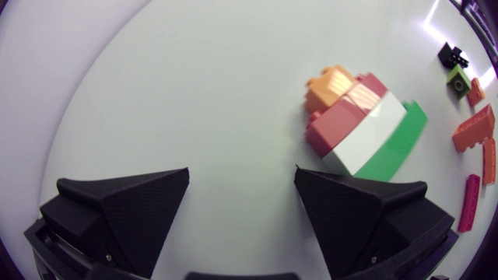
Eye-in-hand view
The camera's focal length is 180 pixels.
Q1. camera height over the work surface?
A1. Roughly 4.9 inches.

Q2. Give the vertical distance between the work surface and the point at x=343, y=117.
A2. Roughly 1.2 inches.

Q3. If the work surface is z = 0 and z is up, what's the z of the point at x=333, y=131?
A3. Roughly 1.2 inches.

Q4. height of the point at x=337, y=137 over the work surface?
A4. Roughly 1.2 inches.

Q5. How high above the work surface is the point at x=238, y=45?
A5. Roughly 0.0 inches.

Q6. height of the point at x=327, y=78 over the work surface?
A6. Roughly 1.2 inches.

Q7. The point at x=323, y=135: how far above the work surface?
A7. Roughly 1.2 inches.

